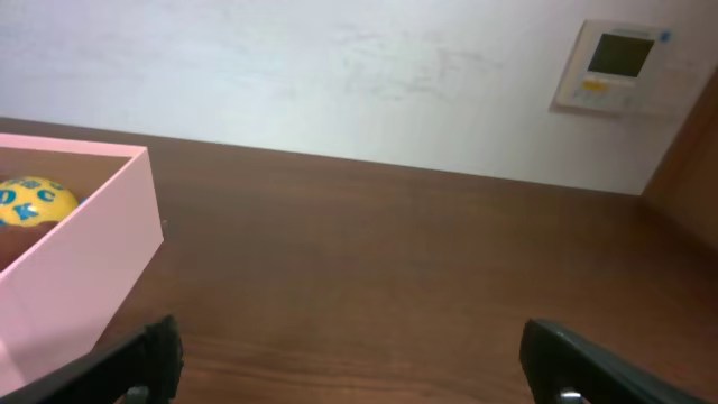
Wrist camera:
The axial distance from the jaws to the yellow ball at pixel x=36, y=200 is 189 mm.
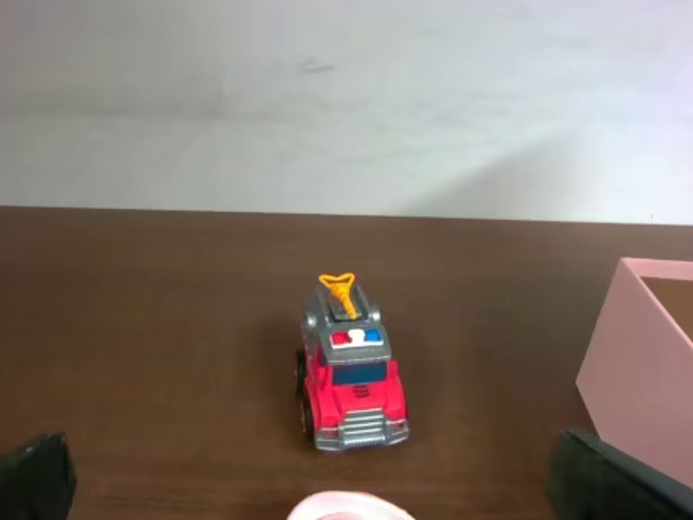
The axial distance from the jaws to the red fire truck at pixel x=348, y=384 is 169 mm.
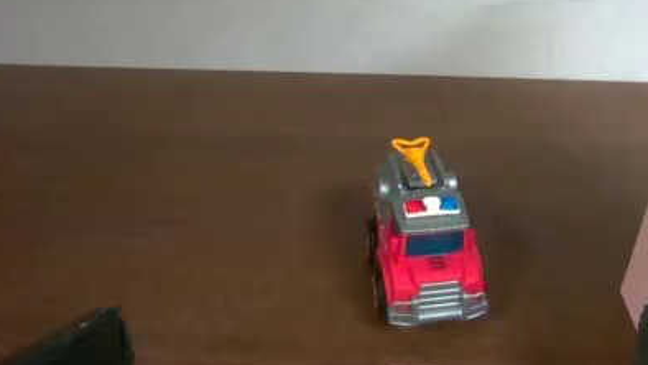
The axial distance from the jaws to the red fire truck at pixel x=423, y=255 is 169 mm.
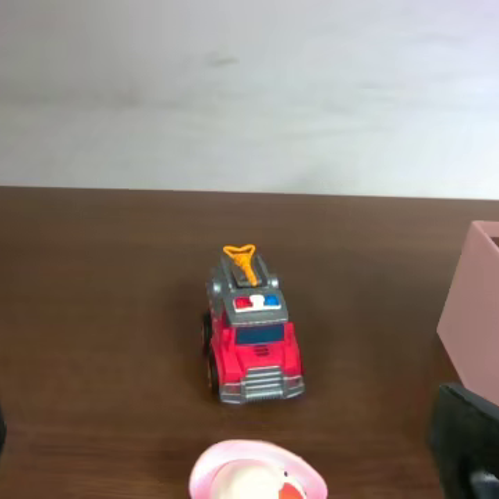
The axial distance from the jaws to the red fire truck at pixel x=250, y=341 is 170 mm.
